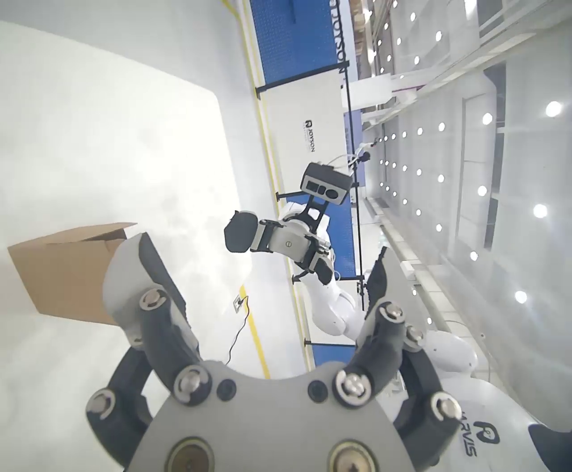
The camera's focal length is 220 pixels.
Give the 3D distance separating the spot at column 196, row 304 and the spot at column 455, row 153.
6.88 meters.
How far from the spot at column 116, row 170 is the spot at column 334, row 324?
0.57 meters.
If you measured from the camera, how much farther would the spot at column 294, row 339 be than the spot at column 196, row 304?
3.01 meters.
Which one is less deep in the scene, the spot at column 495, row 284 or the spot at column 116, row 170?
The spot at column 116, row 170.
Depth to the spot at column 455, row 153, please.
5.01 meters.
